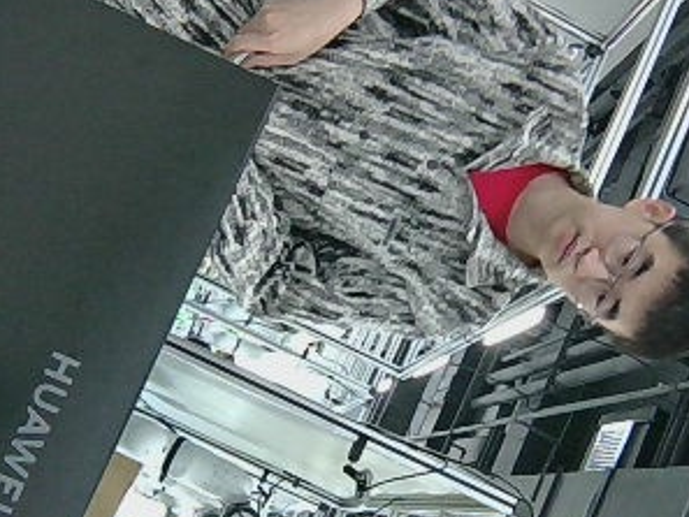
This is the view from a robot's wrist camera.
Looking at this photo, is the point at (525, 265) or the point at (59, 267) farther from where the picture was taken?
The point at (525, 265)
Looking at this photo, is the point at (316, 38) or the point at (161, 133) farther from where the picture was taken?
The point at (316, 38)
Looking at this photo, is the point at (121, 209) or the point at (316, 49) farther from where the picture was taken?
The point at (316, 49)
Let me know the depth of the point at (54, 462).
670mm
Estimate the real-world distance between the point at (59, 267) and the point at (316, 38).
980mm
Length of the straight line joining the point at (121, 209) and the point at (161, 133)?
55mm
